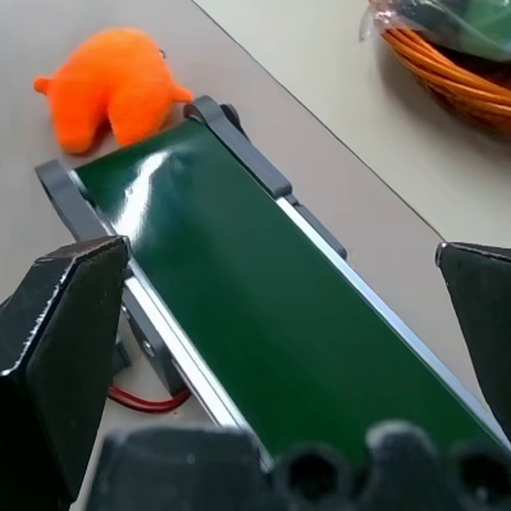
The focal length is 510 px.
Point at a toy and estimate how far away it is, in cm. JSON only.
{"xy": [115, 77], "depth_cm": 34.7}
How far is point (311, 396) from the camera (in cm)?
20.6
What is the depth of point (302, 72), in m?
0.420
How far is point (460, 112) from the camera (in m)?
0.390
